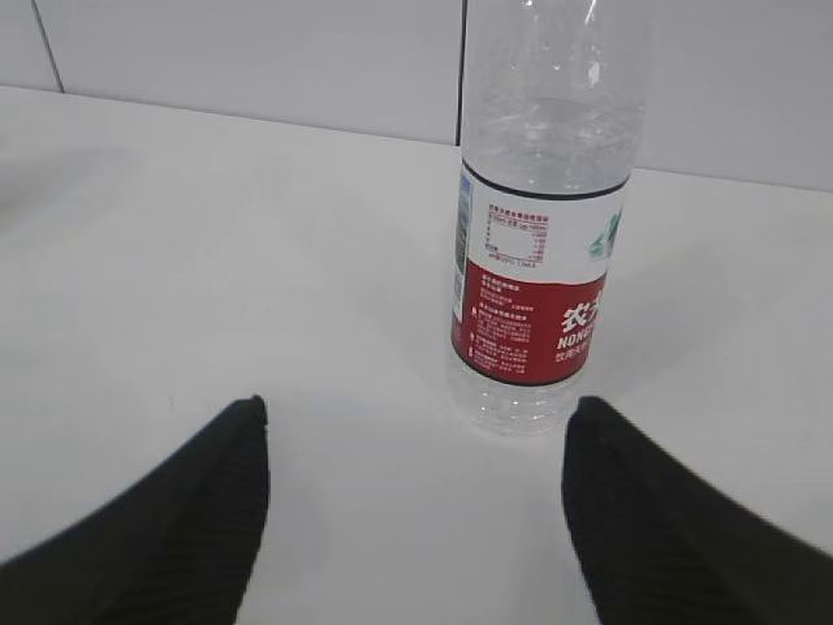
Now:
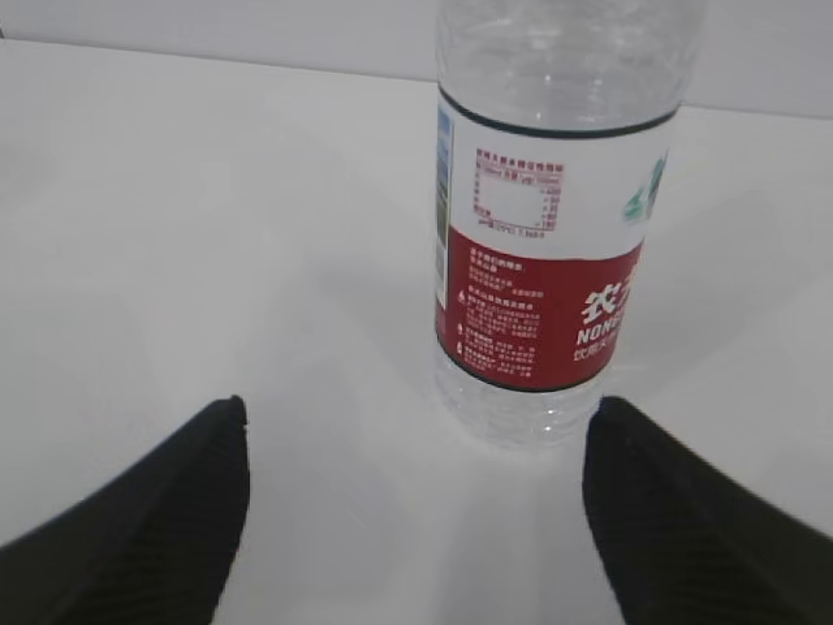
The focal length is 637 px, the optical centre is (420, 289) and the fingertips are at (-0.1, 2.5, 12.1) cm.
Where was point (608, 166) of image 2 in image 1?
[579, 218]
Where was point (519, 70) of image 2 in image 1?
[519, 153]
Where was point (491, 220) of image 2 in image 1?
[497, 254]
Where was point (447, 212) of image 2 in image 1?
[465, 248]
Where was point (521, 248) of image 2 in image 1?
[518, 274]
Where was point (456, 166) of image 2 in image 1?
[474, 215]
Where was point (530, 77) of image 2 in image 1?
[526, 157]
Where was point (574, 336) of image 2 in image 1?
[556, 342]
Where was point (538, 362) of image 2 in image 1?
[529, 361]
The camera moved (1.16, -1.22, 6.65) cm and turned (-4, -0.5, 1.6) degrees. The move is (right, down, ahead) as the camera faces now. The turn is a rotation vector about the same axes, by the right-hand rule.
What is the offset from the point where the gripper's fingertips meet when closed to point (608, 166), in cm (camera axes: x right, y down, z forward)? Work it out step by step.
Match in image 1: (579, 218)
Lens distortion: small
With the camera's turn undone = (579, 218) rotated by (4, 0.5, -1.6) degrees = (584, 168)
Parallax in x = 584 - 608 = -24 px
Pixels from centre = 584 - 420 = 164 px
Depth = (focal length * move right - pixels from centre * move ahead) / parallax = (637 * 1.16 - 164 * 6.65) / (-24) = (738.92 - 1090.6) / (-24) = -351.68 / (-24) = 14.7 cm
Right of the camera = (x - centre x) * depth / focal length = (608 - 420) * 14.7 / 637 = 4.3 cm
Down from the camera = (y - centre y) * depth / focal length = (166 - 289) * 14.7 / 637 = -2.8 cm
From the fingertips = (right, down, depth) - fingertips = (4.3, -2.8, 14.7) - (-0.1, 2.5, 12.1) = (4.4, -5.3, 2.6) cm
Between the fingers? no
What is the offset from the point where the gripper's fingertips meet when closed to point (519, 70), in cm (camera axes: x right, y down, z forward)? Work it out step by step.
Match in image 1: (519, 153)
Lens distortion: small
With the camera's turn undone = (519, 153) rotated by (4, 0.5, -1.6) degrees = (522, 103)
Parallax in y = 103 - 70 = 33 px
Pixels from centre = 103 - 289 = -186 px
Depth = (focal length * move down - pixels from centre * move ahead) / parallax = (637 * (-1.22) - (-186) * 6.65) / 33 = (-777.14 - (-1236.9)) / 33 = 459.76 / 33 = 13.9 cm
Right of the camera = (x - centre x) * depth / focal length = (519 - 420) * 13.9 / 637 = 2.2 cm
Down from the camera = (y - centre y) * depth / focal length = (70 - 289) * 13.9 / 637 = -4.8 cm
From the fingertips = (right, down, depth) - fingertips = (2.2, -4.8, 13.9) - (-0.1, 2.5, 12.1) = (2.3, -7.3, 1.8) cm
Between the fingers? no
